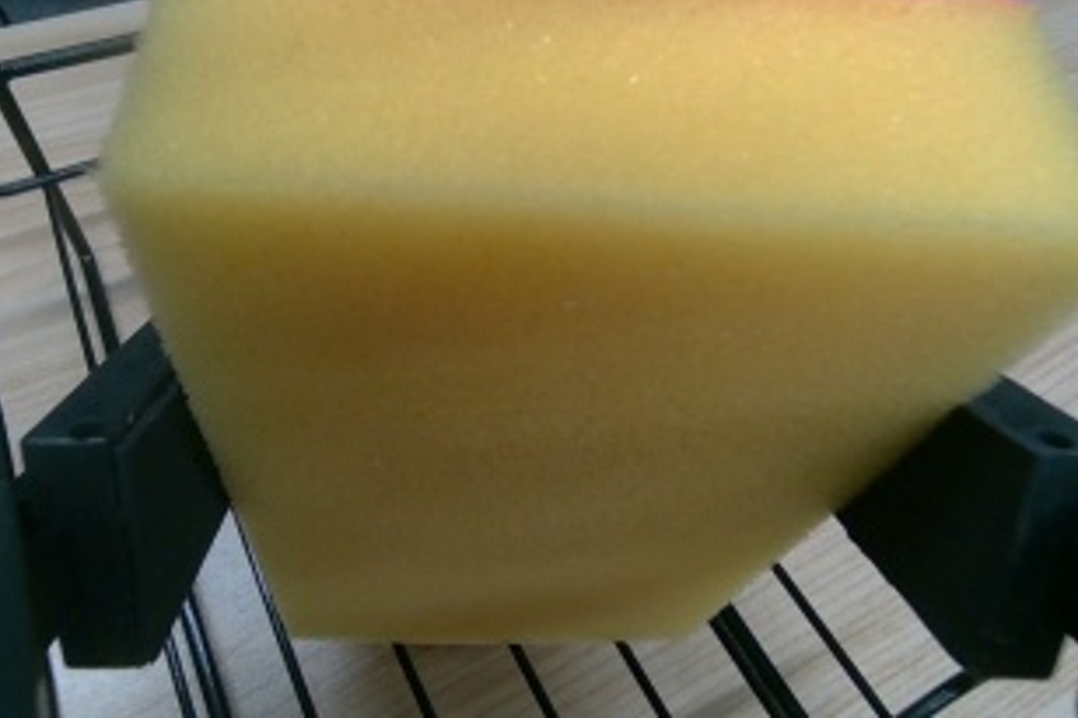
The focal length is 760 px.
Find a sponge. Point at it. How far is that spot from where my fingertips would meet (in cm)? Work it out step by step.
Where the fingertips would meet: pixel (513, 348), depth ≈ 11.4 cm
Sponge: pixel (600, 281), depth ≈ 4.9 cm
Forward = object depth - fingertip depth = 4.9 - 11.4 = -6.5 cm
Right of the fingertips ≈ 0.0 cm
Down from the fingertips ≈ -0.9 cm
Total distance = √(forward² + right² + down²) = √((-6.5)² + 0.0² + (-0.9)²) = 6.6 cm
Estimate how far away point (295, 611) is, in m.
0.111
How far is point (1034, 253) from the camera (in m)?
0.046
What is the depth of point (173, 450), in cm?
7.1
